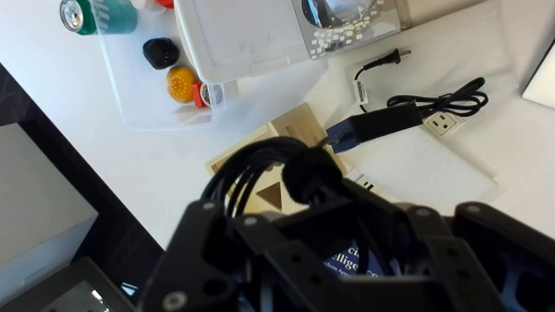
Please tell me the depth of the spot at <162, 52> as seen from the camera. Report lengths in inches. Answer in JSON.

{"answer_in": 24.6}

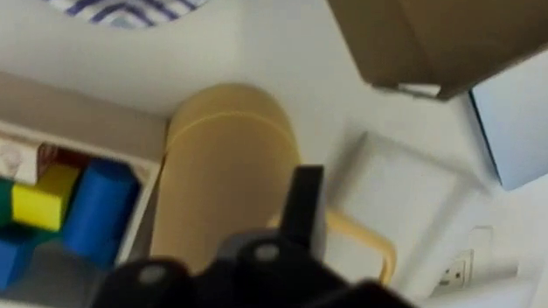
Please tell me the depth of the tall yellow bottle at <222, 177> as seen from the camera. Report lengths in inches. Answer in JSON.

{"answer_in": 14.6}

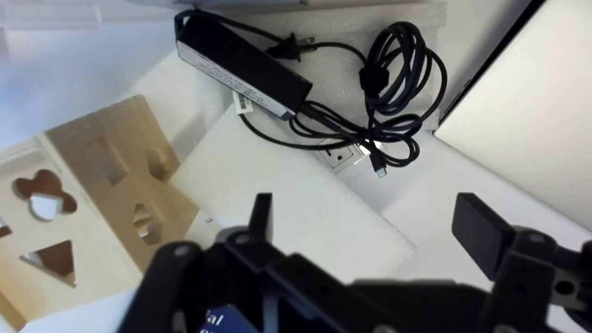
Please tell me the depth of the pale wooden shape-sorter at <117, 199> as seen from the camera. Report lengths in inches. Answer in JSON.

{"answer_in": 10.1}

